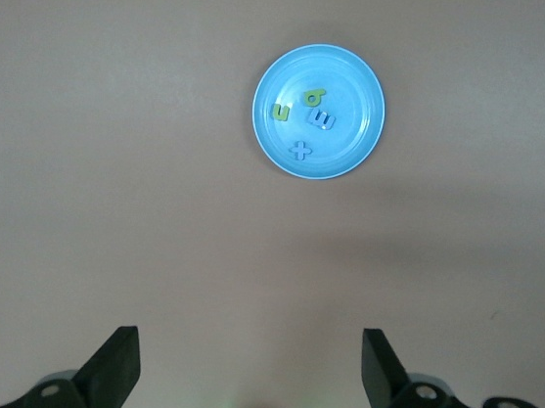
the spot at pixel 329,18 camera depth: 22.5 in
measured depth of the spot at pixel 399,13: 22.2 in
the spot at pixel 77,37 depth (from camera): 23.3 in
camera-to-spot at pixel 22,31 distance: 23.3 in
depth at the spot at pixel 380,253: 25.1 in
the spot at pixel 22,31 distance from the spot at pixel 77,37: 3.5 in
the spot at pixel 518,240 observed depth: 24.5 in
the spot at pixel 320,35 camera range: 22.7 in
